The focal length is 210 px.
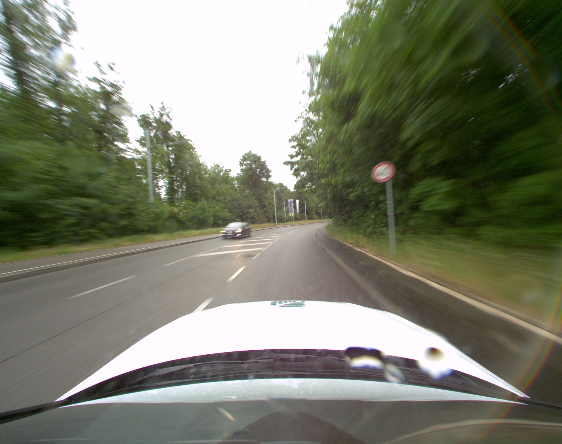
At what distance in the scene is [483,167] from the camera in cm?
541

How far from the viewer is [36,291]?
4.62m

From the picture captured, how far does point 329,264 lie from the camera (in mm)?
7255

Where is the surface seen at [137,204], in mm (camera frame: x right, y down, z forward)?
(-12606, -1365, 18016)

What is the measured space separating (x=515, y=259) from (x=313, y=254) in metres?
6.36

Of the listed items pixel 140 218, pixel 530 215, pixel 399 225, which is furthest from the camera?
pixel 140 218

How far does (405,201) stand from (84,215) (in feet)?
56.9

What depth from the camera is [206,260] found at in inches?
322

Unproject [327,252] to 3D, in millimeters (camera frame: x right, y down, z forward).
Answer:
(1952, 1441, 9603)

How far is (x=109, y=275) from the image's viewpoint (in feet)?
19.7

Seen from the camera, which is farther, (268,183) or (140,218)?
(268,183)

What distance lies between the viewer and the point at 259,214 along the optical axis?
5126 centimetres

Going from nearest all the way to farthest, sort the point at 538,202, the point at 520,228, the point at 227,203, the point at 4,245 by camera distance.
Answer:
1. the point at 538,202
2. the point at 520,228
3. the point at 4,245
4. the point at 227,203

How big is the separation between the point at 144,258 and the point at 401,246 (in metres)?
9.70

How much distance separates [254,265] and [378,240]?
5.49 metres

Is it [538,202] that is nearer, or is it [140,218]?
[538,202]

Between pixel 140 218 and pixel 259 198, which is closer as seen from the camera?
pixel 140 218

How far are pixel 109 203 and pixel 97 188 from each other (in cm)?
207

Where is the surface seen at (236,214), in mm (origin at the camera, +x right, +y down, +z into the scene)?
(-9287, -1227, 40406)

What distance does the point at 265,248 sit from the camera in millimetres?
11373

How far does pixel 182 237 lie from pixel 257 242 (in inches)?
325

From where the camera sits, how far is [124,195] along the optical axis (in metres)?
16.8

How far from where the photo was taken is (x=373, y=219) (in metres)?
10.6
